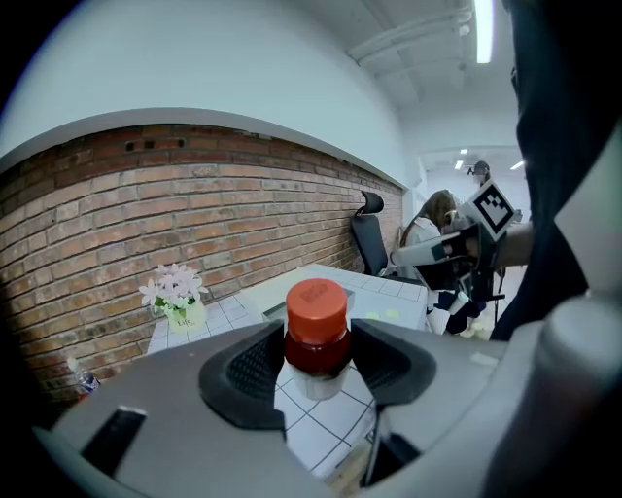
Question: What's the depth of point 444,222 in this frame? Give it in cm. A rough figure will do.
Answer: Maybe 74 cm.

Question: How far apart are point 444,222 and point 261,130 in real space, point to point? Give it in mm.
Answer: I get 1127 mm.

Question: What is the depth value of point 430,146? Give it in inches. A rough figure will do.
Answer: Around 70 in.

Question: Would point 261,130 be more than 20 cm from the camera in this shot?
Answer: Yes.

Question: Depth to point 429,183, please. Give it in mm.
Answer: Approximately 3715 mm.

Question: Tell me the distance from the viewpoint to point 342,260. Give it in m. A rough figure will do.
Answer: Approximately 1.13 m.

